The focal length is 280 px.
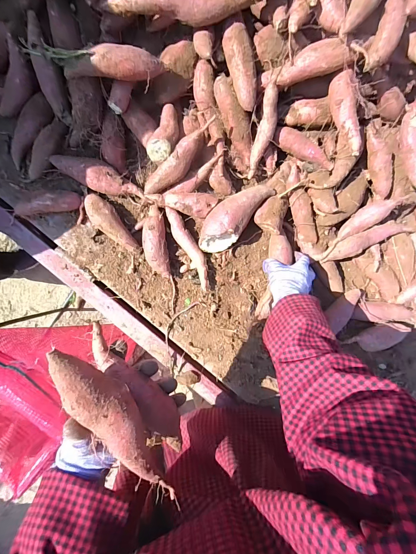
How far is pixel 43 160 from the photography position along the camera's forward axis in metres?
0.554

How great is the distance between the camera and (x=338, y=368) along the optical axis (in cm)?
32.3

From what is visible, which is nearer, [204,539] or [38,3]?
[204,539]

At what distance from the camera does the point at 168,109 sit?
21.06 inches

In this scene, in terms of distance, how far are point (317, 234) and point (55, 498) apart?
0.582m

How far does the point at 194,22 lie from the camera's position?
460 millimetres

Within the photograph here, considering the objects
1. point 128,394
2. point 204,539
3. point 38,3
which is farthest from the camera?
point 38,3

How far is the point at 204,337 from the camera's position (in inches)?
23.52

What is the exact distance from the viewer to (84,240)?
0.590m

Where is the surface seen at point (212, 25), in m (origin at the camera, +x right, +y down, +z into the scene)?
(0.009, -0.436, 0.482)

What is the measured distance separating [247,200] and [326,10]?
1.037 feet

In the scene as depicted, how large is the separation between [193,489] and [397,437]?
32.0 cm

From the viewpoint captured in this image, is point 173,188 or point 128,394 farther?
point 173,188

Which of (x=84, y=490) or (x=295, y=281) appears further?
(x=295, y=281)

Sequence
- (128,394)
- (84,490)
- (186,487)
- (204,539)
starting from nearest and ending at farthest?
(204,539) → (128,394) → (84,490) → (186,487)

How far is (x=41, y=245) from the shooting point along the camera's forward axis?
0.599m

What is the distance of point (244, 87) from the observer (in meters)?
0.481

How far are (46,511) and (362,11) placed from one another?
2.552 ft

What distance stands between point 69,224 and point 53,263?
9.2 centimetres

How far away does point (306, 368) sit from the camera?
0.346 metres

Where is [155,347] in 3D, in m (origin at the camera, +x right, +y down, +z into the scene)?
(-0.115, 0.154, 0.609)

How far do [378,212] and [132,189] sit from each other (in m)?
0.496

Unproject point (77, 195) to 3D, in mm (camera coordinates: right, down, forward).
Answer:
(-263, -164, 562)
